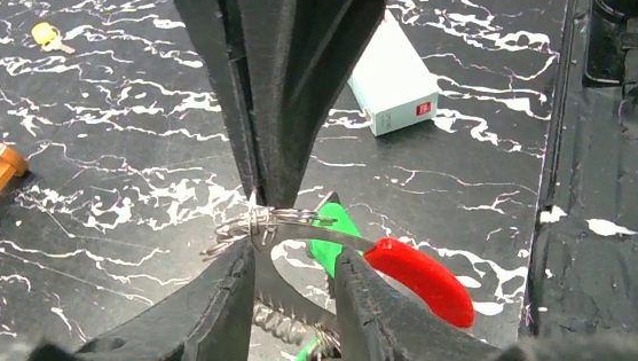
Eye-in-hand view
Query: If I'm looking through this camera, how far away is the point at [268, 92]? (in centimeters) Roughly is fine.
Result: Somewhere near 14 centimeters.
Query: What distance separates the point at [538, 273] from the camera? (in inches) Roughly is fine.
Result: Roughly 13 inches from the viewpoint.
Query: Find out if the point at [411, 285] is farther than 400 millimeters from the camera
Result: No.
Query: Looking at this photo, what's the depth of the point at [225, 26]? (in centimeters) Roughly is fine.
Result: I'd estimate 13 centimeters.
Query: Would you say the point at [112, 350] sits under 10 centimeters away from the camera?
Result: Yes.
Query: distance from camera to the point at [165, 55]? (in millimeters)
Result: Maybe 527 millimeters.
